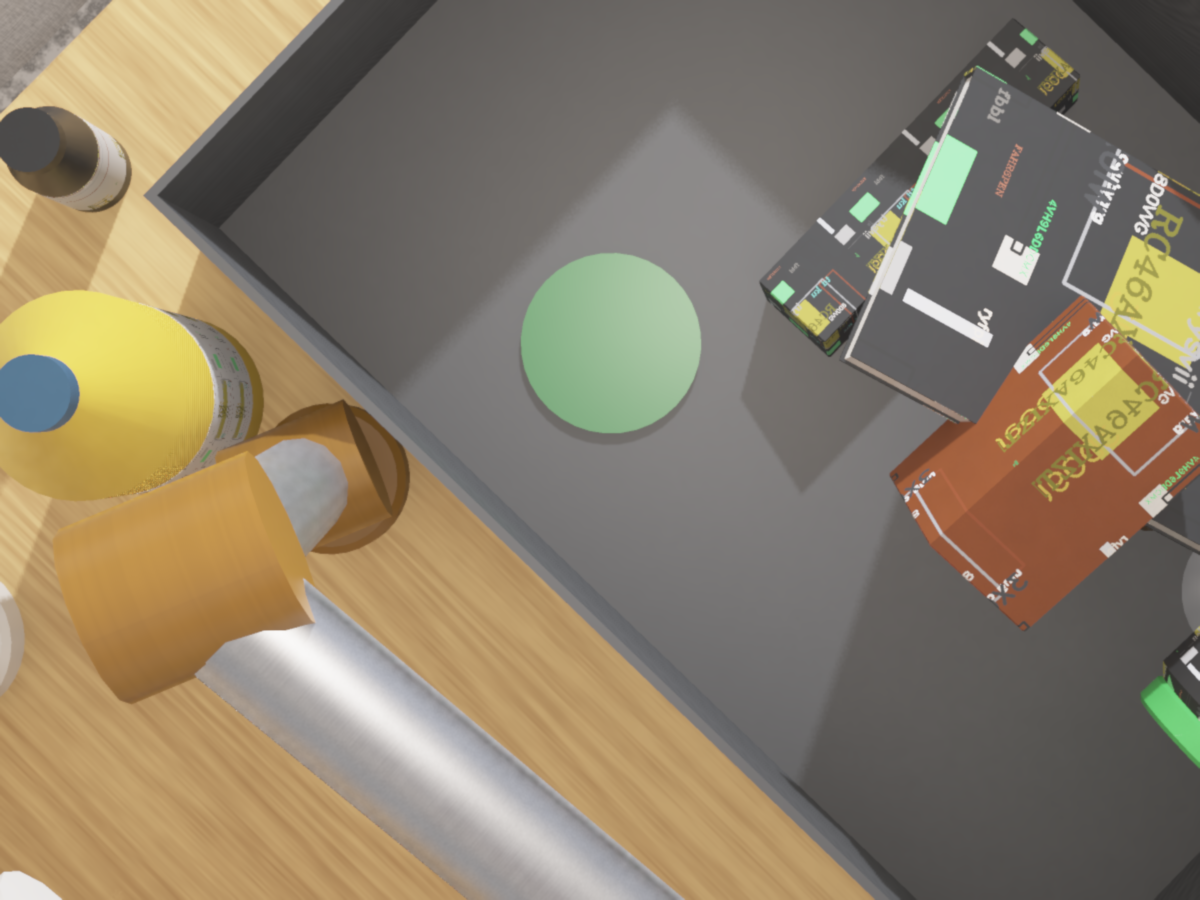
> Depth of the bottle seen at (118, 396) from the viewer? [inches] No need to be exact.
36
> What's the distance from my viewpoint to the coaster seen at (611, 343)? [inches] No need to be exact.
46
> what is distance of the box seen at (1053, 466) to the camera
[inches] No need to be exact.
39
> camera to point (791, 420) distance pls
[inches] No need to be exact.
46
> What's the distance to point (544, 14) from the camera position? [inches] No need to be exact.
46
